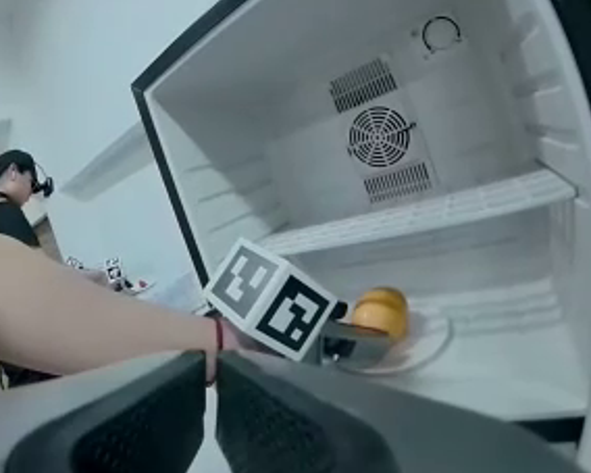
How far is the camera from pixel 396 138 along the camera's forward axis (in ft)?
1.364

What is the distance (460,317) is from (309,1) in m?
0.406

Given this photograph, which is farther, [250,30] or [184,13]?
[184,13]

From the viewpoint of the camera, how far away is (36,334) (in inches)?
7.09

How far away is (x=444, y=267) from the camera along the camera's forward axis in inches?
17.85

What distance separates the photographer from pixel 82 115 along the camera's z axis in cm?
133.9

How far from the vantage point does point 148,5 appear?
918mm

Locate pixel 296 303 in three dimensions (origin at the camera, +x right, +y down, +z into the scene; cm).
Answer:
(0.2, 5.3, 25.6)

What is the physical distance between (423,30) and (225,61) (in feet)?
0.829

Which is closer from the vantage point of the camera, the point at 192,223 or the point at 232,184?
the point at 192,223

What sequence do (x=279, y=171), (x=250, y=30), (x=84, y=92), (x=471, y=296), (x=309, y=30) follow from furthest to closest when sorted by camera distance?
(x=84, y=92) → (x=279, y=171) → (x=471, y=296) → (x=309, y=30) → (x=250, y=30)

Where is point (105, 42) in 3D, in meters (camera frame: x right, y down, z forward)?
(-0.821, -0.889, 1.084)

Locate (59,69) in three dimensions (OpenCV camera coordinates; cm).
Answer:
(-131.3, -96.7, 130.9)

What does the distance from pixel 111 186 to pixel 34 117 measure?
99.0 centimetres

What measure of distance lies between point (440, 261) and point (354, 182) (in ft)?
0.538

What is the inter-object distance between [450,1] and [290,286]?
1.226ft

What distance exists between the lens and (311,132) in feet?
1.548

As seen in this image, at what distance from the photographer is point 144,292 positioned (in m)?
1.326

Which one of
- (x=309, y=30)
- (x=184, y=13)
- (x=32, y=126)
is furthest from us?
(x=32, y=126)

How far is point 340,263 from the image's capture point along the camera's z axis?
528 millimetres

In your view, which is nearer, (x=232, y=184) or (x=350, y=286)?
(x=232, y=184)

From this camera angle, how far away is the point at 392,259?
0.486m

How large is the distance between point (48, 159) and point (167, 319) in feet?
7.139
